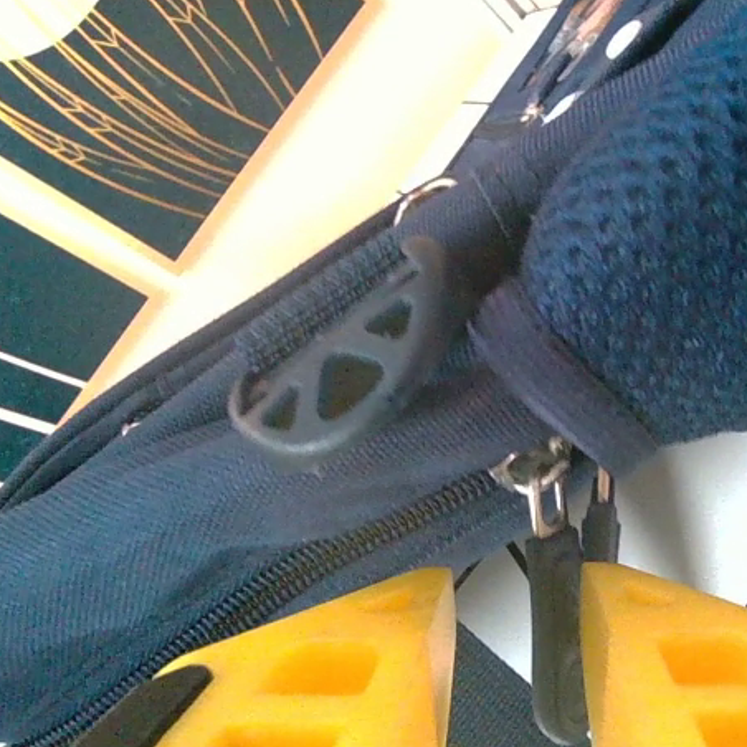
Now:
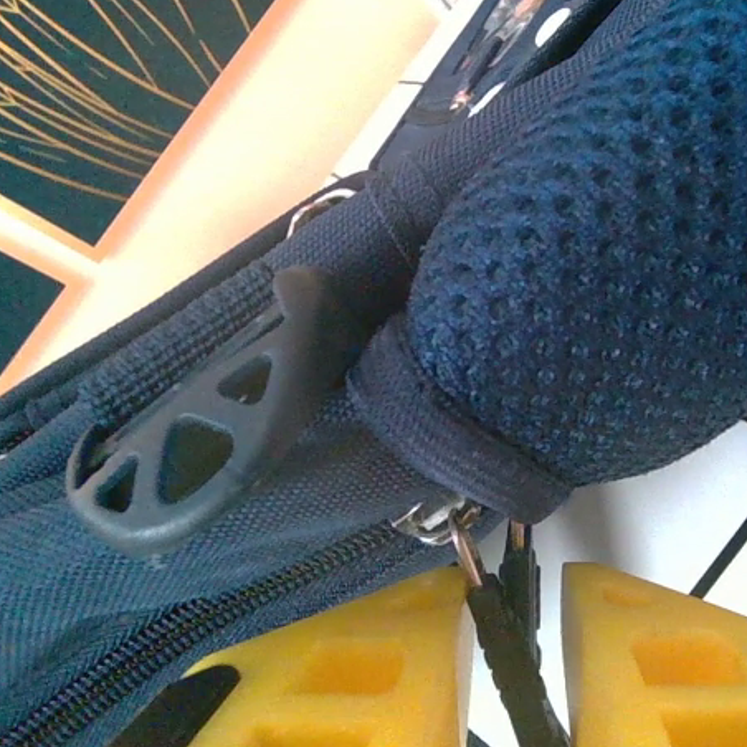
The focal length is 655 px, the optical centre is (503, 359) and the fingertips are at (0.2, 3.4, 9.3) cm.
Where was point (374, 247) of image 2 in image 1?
[480, 226]
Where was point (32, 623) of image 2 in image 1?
[184, 550]
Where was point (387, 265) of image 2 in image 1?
[494, 240]
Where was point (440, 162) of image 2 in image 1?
[539, 149]
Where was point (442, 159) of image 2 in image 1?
[541, 146]
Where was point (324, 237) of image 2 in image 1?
[435, 218]
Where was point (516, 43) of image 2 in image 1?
[584, 59]
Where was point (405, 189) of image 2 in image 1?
[508, 174]
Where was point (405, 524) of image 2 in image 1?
[501, 474]
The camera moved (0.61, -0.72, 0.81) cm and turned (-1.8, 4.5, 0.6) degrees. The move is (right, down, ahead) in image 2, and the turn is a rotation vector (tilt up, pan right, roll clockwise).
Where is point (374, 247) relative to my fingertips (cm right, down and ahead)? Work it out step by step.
In image 1: (480, 226)
Lens distortion: small
With the camera's turn undone = (480, 226) rotated by (1.8, -4.5, -0.6) degrees = (426, 204)
Parallax in x = 426 − 374 = 52 px
Pixels from centre = 426 − 503 = -77 px
Depth = (focal length × move right − pixels from centre × move ahead) / parallax = (655 × 0.61 − (-77) × 0.81) / 52 = (399.55 − (-62.37)) / 52 = 461.92 / 52 = 8.9 cm
Right of the camera = (x − centre x) × depth / focal length = (374 − 503) × 8.9 / 655 = -1.8 cm
Down from the camera = (y − centre y) × depth / focal length = (247 − 359) × 8.9 / 655 = -1.5 cm
From the fingertips = (right, down, depth) − fingertips = (-1.8, -1.5, 8.9) − (0.2, 3.4, 9.3) = (-2.0, -4.9, -0.4) cm
If I closed now, would that point be between the fingertips? no
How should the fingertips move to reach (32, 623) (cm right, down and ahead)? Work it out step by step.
In image 1: (184, 550)
Lens distortion: small
With the camera's turn undone = (184, 550) rotated by (1.8, -4.5, -0.6) degrees = (123, 539)
Parallax in x = 123 − 32 = 91 px
Pixels from centre = 123 − 503 = -380 px
Depth = (focal length × move right − pixels from centre × move ahead) / parallax = (655 × 0.61 − (-380) × 0.81) / 91 = (399.55 − (-307.8)) / 91 = 707.35 / 91 = 7.8 cm
Right of the camera = (x − centre x) × depth / focal length = (32 − 503) × 7.8 / 655 = -5.6 cm
Down from the camera = (y − centre y) × depth / focal length = (623 − 359) × 7.8 / 655 = 3.1 cm
From the fingertips = (right, down, depth) − fingertips = (-5.6, 3.1, 7.8) − (0.2, 3.4, 9.3) = (-5.8, -0.3, -1.5) cm
If I closed now, would that point be between the fingertips? no
